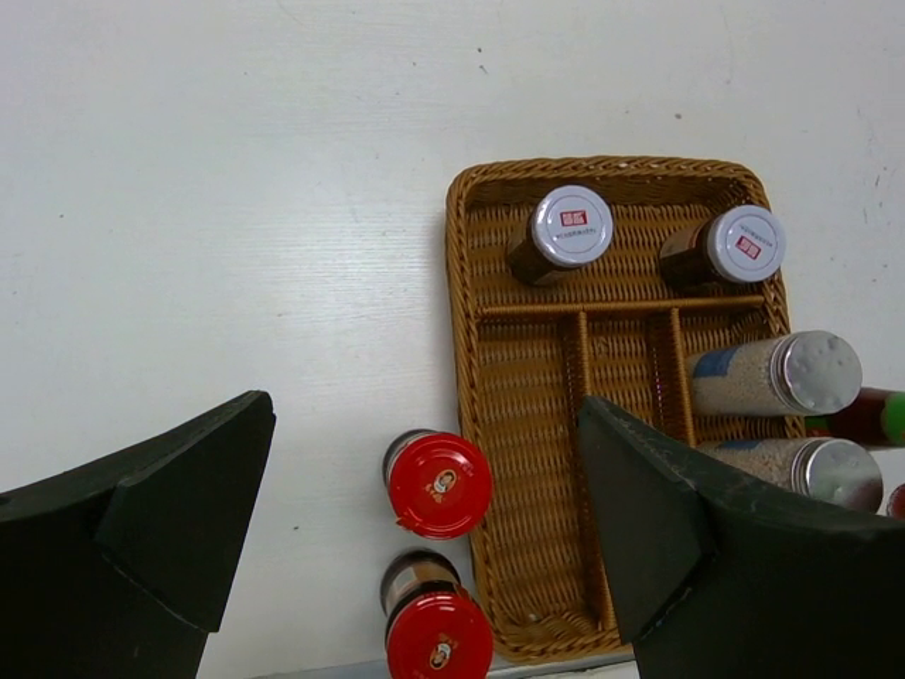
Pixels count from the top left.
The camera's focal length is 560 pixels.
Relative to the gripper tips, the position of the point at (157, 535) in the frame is lower.
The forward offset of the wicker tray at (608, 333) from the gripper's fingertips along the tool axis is 10.0 in.
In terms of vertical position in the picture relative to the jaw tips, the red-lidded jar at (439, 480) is further down.
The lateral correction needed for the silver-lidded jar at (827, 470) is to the right.
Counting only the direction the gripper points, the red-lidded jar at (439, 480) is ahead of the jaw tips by 2.9 in.
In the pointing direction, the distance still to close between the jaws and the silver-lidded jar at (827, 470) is 3.4 in.
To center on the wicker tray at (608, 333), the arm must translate right.
